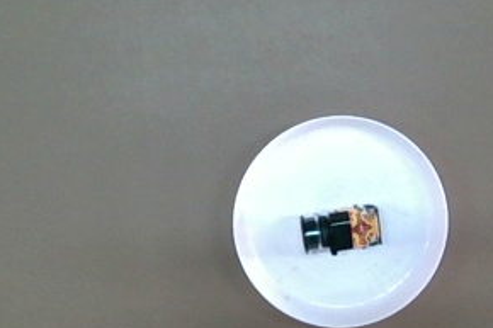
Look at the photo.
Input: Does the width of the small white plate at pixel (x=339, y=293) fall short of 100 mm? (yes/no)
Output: No.
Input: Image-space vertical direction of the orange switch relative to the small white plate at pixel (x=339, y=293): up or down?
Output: up
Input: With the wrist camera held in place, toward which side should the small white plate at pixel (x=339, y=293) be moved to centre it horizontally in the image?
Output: left
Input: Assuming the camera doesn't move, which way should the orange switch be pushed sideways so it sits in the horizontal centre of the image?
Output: left
